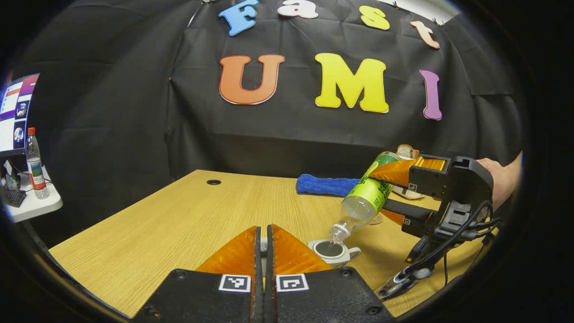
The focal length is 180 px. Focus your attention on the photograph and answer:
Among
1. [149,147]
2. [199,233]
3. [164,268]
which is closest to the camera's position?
[164,268]

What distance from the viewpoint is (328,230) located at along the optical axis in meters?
0.350

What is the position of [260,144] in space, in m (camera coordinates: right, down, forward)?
(-0.107, -0.078, 0.708)

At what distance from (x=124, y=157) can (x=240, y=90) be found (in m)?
0.618

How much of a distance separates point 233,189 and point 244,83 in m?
0.519

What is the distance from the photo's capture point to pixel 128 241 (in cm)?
18.3

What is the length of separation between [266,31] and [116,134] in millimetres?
886

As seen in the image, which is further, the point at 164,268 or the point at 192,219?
the point at 192,219

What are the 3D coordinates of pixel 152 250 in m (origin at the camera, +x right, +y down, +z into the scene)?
(-0.208, 0.169, 0.190)

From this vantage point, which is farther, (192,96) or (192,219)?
(192,96)

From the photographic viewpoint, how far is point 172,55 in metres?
0.609

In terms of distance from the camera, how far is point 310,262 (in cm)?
9.0

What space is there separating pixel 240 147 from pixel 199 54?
1.962ft

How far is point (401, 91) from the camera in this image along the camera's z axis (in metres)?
0.646

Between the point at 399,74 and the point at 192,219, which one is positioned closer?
the point at 192,219

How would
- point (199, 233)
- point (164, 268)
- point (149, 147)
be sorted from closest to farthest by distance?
point (164, 268), point (199, 233), point (149, 147)

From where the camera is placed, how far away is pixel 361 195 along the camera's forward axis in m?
0.205

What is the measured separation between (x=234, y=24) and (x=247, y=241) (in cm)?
107.5

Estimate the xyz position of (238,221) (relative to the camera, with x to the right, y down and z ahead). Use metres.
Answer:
(-0.100, 0.149, 0.352)

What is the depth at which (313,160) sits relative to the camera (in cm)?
71.2

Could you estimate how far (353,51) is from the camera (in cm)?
62.9

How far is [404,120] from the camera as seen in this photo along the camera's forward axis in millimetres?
674

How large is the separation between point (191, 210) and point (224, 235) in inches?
5.24
